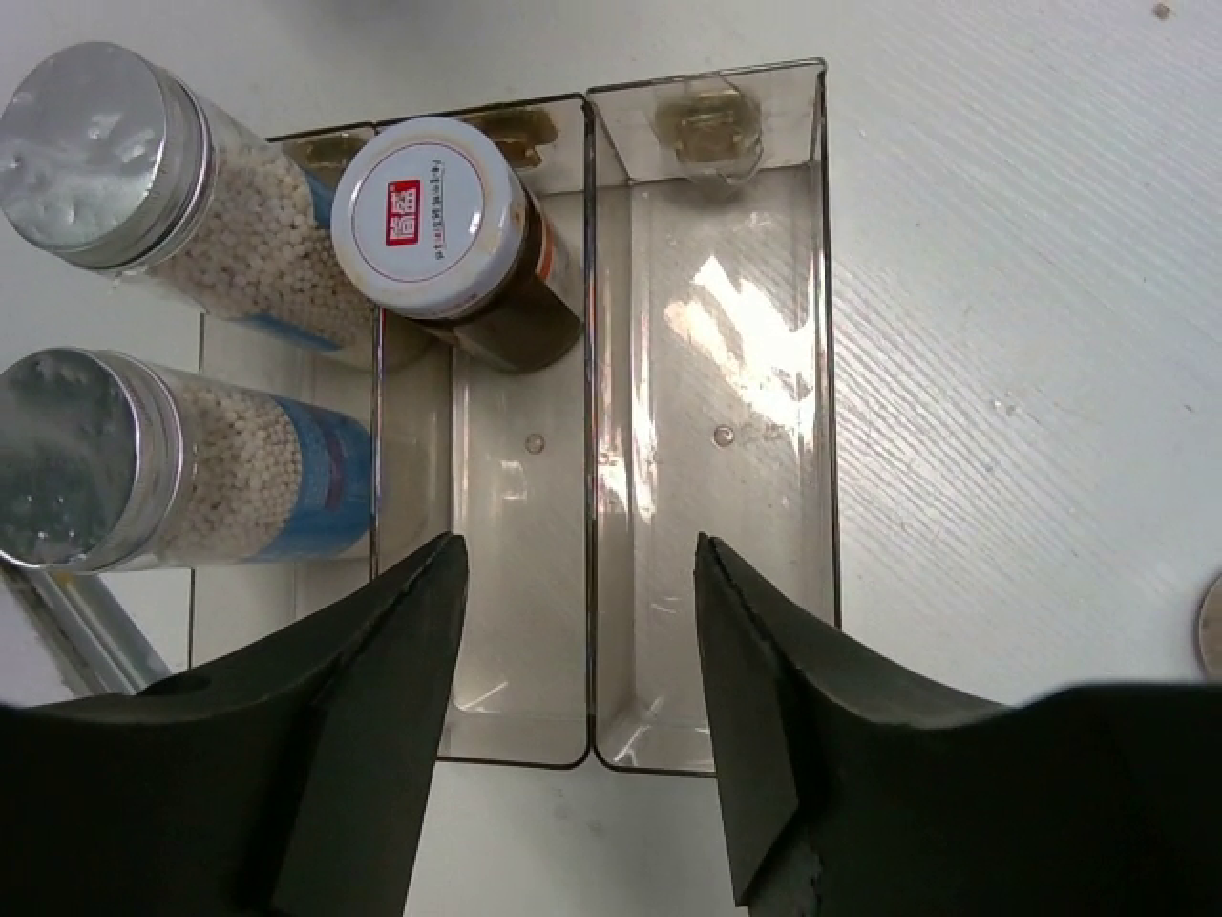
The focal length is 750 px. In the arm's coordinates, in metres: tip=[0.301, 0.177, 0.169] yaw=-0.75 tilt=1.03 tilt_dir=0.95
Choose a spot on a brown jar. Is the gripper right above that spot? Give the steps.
Brown jar: at (440, 234)
Spot straight below the gripper: (680, 560)
Error right in the image: about -0.059 m
Error up in the image: about 0.097 m
Image right, in the arm's axes = (cos(yaw), sin(yaw)) = (cos(-0.75), sin(-0.75)) = (0.732, -0.682)
Image up, in the arm's axes = (-sin(yaw), cos(yaw)) = (0.682, 0.732)
Move = error right * image right + error up * image up = -0.059 * (0.732, -0.682) + 0.097 * (0.682, 0.732) = (0.023, 0.111) m
Goal = tip + move = (0.301, 0.177) + (0.023, 0.111) = (0.324, 0.288) m
Distance to move = sqrt(0.023^2 + 0.111^2) = 0.113 m
Lined up (within 0.02 m)? 0.113 >= 0.02, so no
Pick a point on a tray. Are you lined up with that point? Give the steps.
Tray: at (562, 543)
Spot straight below the gripper: (680, 560)
Error right in the image: about -0.049 m
Error up in the image: about 0.007 m
Image right, in the arm's axes = (cos(yaw), sin(yaw)) = (cos(-0.75), sin(-0.75)) = (0.732, -0.682)
Image up, in the arm's axes = (-sin(yaw), cos(yaw)) = (0.682, 0.732)
Move = error right * image right + error up * image up = -0.049 * (0.732, -0.682) + 0.007 * (0.682, 0.732) = (-0.031, 0.039) m
Goal = tip + move = (0.301, 0.177) + (-0.031, 0.039) = (0.270, 0.216) m
Distance to move = sqrt((-0.031)^2 + 0.039^2) = 0.050 m
Lined up (within 0.02 m)? 0.050 >= 0.02, so no
